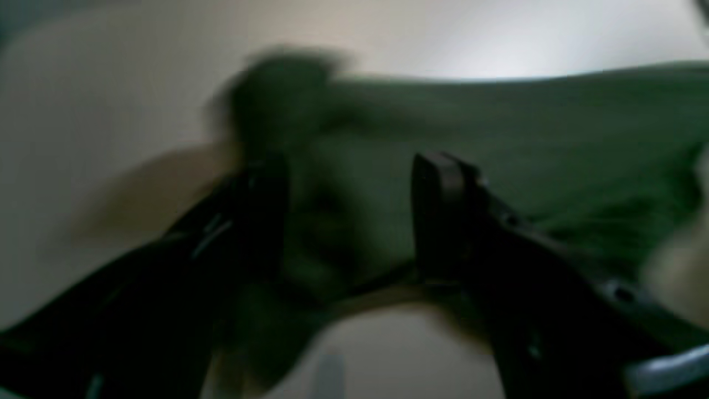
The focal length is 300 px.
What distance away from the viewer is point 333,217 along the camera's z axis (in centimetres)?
19.1

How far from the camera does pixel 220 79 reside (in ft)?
0.66

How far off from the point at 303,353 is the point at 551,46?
0.34 meters

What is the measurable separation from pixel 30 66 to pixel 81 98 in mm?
35

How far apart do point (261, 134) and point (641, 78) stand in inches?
14.08

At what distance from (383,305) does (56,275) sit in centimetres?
18.0

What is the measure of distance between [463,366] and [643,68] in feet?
1.12

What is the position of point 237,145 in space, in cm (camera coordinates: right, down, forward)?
(-8.0, -3.7, 19.5)

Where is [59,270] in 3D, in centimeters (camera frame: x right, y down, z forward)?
(-15.9, 3.6, 15.7)

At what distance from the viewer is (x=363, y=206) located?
0.20m

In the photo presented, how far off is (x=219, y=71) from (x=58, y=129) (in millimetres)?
97

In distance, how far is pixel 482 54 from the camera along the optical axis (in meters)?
0.26

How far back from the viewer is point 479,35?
0.27m

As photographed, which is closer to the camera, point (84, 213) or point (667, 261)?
point (84, 213)

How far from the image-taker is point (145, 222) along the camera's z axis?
17.2cm

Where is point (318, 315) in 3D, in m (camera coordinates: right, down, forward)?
(-0.025, 0.067, 0.178)

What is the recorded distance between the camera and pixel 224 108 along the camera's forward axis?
19.9 centimetres

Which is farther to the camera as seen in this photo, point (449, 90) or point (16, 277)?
point (449, 90)

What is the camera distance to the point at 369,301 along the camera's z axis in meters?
0.19

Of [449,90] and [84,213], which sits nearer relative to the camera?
[84,213]

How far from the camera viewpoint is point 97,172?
0.563 ft
